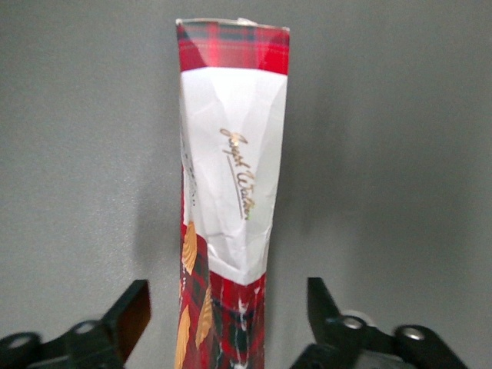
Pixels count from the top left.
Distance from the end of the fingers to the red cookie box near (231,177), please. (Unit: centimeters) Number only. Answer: 8.5
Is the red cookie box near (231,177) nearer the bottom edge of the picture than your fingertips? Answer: no
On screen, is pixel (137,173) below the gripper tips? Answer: no
